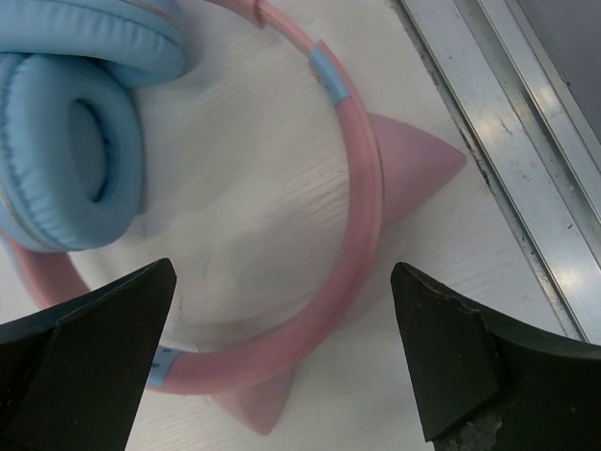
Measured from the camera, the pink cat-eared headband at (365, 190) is 0.169 metres away.
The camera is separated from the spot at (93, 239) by 0.163 metres.
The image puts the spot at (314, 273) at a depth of 0.186 metres.
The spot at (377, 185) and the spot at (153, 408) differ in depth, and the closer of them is the spot at (377, 185).
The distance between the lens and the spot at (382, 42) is 0.173 metres.
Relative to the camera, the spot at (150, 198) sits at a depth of 0.201 metres.
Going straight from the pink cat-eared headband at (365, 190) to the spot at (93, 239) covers 0.121 metres.
